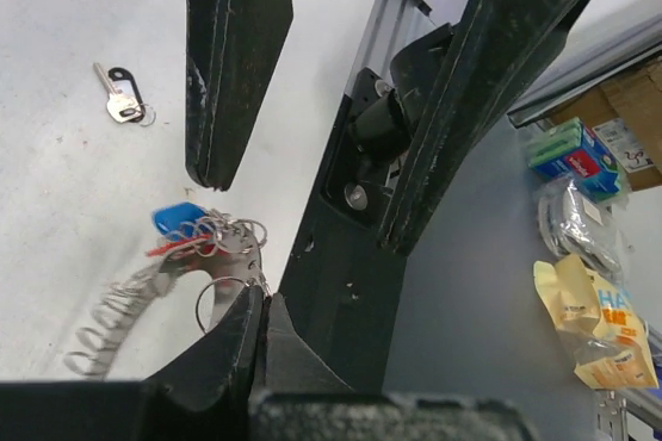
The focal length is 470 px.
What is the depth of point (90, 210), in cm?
33.6
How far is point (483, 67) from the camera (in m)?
0.091
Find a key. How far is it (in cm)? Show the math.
Position in the image: (122, 105)
Edge pixels: (104, 69), (129, 119)
Size in pixels = sqrt((129 - 104)^2 + (119 - 69)^2) = 56 px
Actual size ≈ 4.5 cm
Depth = focal length * actual size / size in pixels = 470 * 4.5 / 56 = 37.8 cm
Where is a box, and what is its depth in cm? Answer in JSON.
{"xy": [620, 110], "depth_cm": 75.9}
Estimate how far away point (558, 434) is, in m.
0.558
